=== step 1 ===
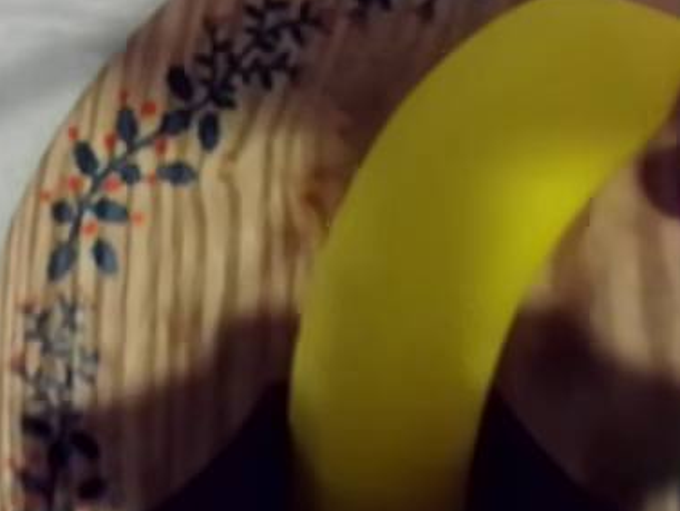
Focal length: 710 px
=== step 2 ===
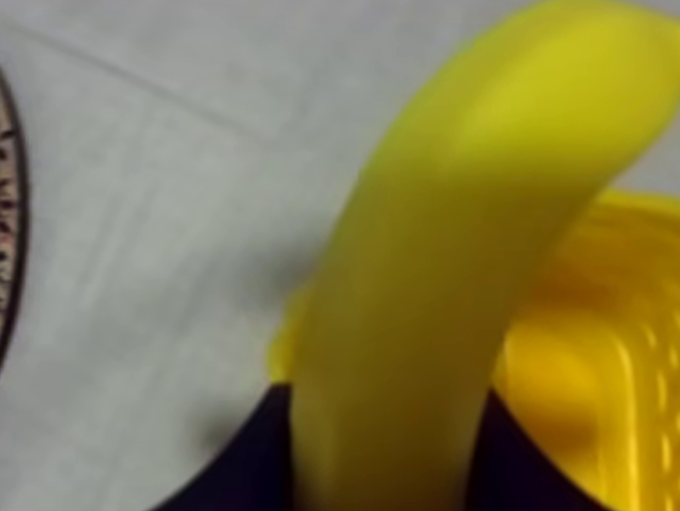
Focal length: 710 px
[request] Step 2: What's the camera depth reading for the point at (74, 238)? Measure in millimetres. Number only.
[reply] 310
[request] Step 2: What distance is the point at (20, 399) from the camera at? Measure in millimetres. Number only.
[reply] 294
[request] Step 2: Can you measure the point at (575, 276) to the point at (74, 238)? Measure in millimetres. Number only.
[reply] 221
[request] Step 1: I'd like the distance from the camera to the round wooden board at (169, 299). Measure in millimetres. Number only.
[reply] 137
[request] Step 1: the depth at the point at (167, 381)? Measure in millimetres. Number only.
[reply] 139
